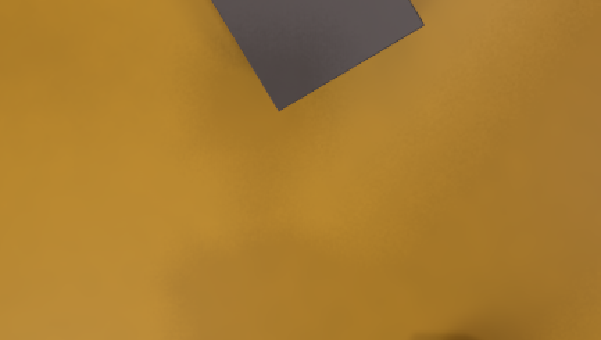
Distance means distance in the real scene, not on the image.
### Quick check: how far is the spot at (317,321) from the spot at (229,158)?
roughly 7.2 cm

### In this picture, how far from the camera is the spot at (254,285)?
roughly 29.5 cm

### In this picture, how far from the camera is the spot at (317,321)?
roughly 29.6 cm

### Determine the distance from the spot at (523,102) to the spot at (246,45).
roughly 10.8 cm

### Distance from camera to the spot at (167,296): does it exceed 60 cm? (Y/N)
N

